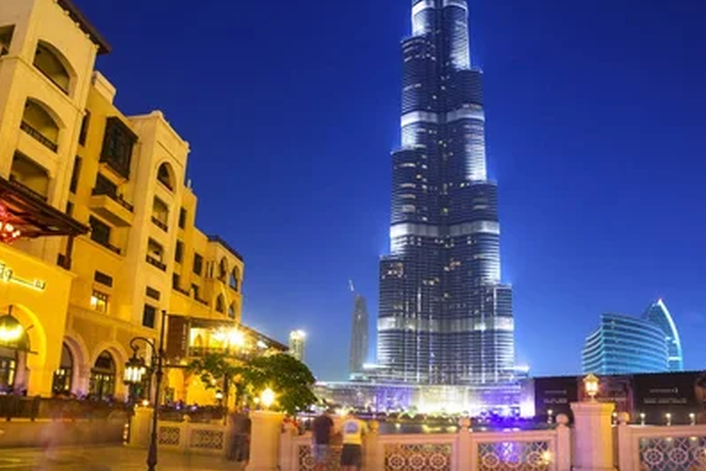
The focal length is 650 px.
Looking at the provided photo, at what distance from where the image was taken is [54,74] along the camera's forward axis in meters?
33.1

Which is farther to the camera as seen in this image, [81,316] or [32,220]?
[81,316]

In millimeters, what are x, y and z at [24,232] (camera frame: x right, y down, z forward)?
(-13991, -113, 27332)

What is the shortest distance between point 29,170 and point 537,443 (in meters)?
26.5

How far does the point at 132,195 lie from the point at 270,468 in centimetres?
2898

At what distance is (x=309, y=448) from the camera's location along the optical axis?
14896mm

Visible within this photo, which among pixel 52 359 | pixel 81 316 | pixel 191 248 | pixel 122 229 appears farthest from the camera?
pixel 191 248

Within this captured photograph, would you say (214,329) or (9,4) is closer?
(9,4)

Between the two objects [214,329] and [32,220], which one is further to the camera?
[214,329]

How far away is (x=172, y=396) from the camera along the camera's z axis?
42553 millimetres

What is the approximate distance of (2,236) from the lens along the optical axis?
1011 inches

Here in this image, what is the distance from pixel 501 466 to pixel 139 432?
16283 mm

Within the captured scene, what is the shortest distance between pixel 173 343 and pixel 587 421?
31793 mm

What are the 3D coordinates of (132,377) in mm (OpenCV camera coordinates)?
(-7094, 4556, 20856)

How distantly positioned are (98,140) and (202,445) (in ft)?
67.5

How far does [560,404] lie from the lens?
53895mm

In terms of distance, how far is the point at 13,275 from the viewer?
24.0 meters

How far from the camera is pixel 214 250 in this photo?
54160 mm

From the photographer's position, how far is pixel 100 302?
3629 centimetres

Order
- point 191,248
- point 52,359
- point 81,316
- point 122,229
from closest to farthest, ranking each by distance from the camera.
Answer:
1. point 52,359
2. point 81,316
3. point 122,229
4. point 191,248

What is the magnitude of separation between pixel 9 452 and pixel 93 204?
59.6 ft

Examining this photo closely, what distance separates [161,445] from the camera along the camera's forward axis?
24.7 m

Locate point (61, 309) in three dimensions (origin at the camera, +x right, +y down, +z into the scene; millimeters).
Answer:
(-12213, 3095, 27009)
